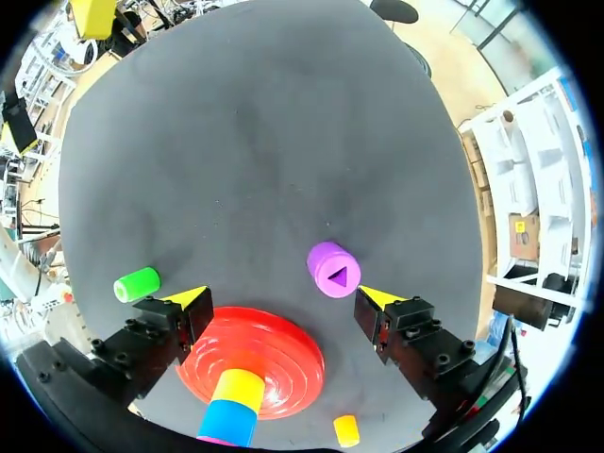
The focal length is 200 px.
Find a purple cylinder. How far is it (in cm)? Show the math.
Pixel: (334, 269)
Endpoints: (315, 281), (352, 256)
Apparent span = √((352 − 315)² + (281 − 256)²) = 45 px
Real span ≈ 2.8 cm
Distance = focal length × real span ÷ apparent span = 200 × 2.8 ÷ 45 = 12.4 cm
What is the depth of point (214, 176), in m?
0.175
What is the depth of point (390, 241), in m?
0.170
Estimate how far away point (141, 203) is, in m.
0.178
